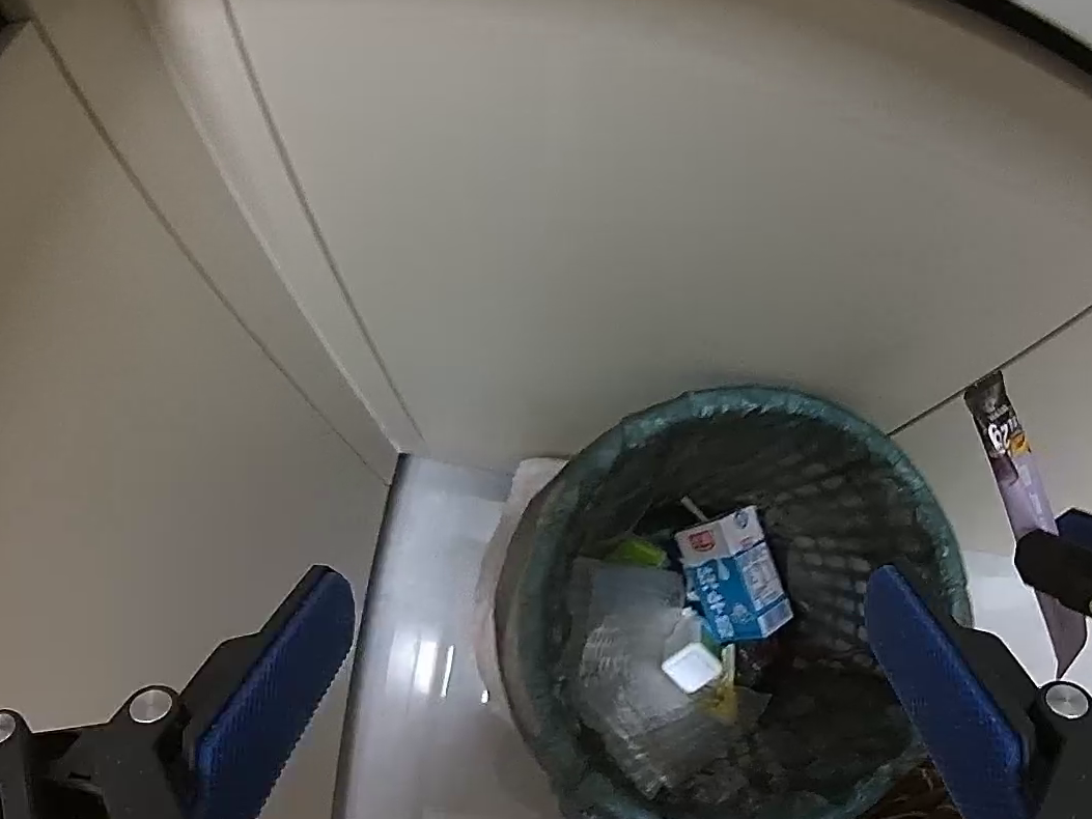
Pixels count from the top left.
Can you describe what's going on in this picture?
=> The camera looks down past two blue-padded gripper fingers at a round bin with a dark green liner, standing on a shiny floor against pale panels. Inside the bin are a blue and white carton, some clear plastic and other bits of rubbish. A slim purple and black wrapper is visible at the right edge.
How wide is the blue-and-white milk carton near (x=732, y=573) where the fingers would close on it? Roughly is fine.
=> 8 cm
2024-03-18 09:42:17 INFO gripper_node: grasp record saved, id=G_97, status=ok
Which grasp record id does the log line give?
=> G_97
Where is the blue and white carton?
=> It is inside the round bin, next to some clear plastic.
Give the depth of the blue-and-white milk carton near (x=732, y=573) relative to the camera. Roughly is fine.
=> 50 cm
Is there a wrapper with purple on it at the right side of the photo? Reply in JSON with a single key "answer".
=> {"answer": "yes"}
